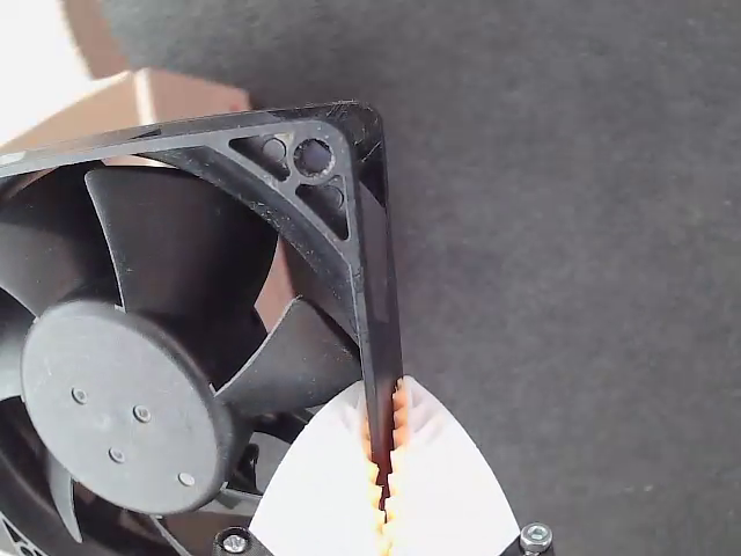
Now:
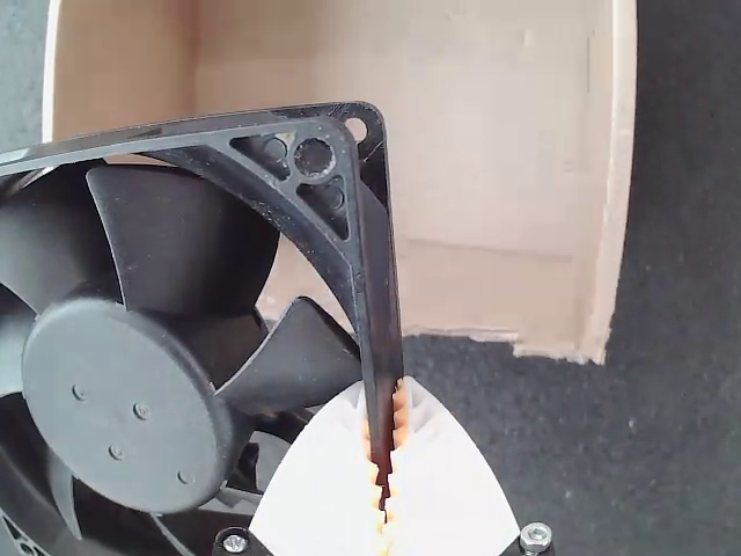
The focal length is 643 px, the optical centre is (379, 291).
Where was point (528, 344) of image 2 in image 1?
hidden
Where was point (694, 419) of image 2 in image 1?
hidden
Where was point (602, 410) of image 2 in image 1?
hidden
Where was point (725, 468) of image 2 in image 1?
hidden
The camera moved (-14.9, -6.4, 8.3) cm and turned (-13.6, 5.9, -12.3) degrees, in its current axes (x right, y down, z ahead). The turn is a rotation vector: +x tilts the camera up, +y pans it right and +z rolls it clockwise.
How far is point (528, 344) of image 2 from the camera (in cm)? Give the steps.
In image 1: hidden, so can't triangulate
Depth by eye ≈ 24.5 cm
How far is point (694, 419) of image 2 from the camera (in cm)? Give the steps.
In image 1: hidden, so can't triangulate
Depth by eye ≈ 23.3 cm
